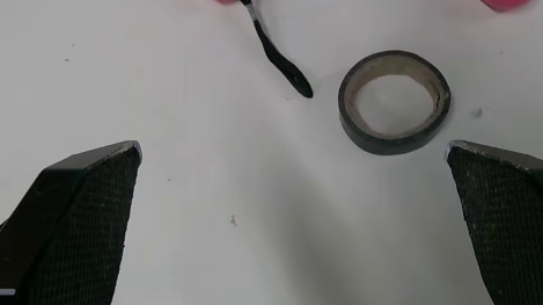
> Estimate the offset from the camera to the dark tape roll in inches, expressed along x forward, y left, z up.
7.2, -2.2, 0.9
